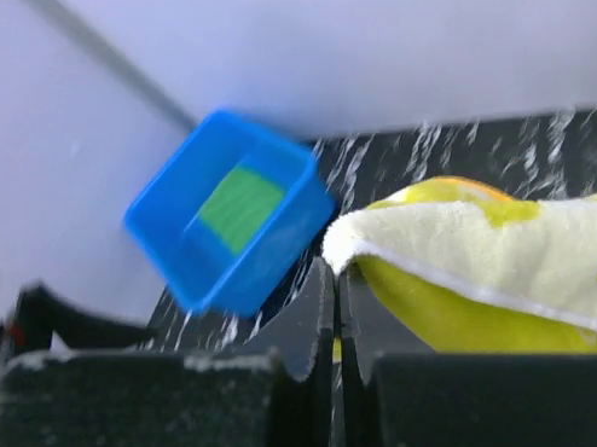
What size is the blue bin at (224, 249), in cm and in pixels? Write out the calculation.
Physical size ≈ 32.1 cm
Edges: (171, 286), (288, 140)
Size in the image = √((288 - 171)² + (286 - 140)²) = 187 px
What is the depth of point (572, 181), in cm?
62.9
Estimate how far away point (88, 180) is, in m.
0.91
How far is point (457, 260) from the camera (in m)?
0.15
